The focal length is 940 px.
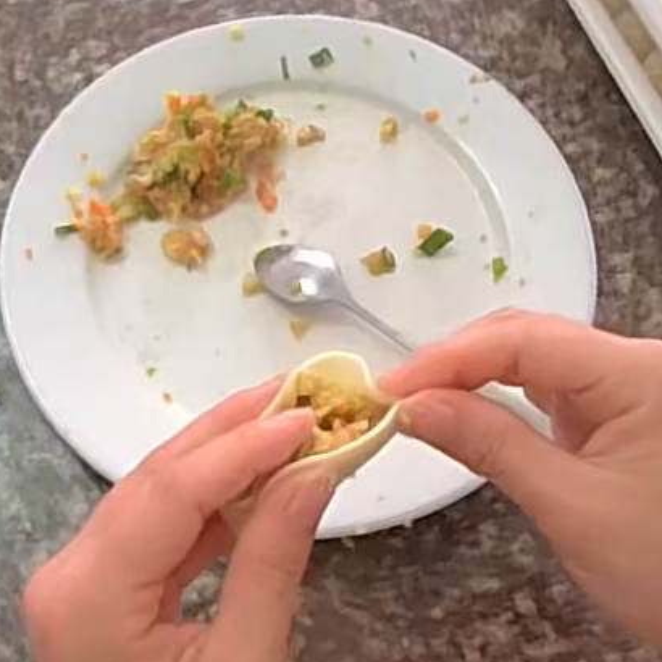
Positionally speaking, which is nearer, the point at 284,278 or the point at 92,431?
the point at 92,431

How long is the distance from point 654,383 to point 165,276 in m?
0.221

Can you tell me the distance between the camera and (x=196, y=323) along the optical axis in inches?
15.71

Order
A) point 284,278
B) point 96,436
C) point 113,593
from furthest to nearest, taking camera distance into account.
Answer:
point 284,278 > point 96,436 > point 113,593

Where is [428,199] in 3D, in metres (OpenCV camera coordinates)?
(0.045, -0.061, 0.429)

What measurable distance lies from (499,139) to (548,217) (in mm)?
46

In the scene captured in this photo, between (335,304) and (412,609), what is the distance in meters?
0.122

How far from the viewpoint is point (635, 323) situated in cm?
42.1

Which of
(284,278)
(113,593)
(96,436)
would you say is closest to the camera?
(113,593)

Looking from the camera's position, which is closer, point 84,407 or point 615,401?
point 615,401

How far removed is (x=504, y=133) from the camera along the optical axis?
434mm

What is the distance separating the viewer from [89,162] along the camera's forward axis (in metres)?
0.419

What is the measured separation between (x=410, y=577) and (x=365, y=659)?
3.4 centimetres

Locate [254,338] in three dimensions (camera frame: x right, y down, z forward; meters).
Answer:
(-0.032, 0.002, 0.396)

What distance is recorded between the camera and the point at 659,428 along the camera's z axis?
254 millimetres

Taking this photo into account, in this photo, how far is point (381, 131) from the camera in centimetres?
44.1

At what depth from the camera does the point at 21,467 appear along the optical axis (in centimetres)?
38.2

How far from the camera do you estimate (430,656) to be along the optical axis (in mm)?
359

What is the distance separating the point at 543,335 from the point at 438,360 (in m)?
0.030

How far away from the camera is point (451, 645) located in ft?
1.185

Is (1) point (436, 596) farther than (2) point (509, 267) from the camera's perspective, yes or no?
No

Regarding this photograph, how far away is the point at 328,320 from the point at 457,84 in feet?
0.449

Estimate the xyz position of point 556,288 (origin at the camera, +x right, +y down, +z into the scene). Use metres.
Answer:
(0.094, -0.019, 0.400)
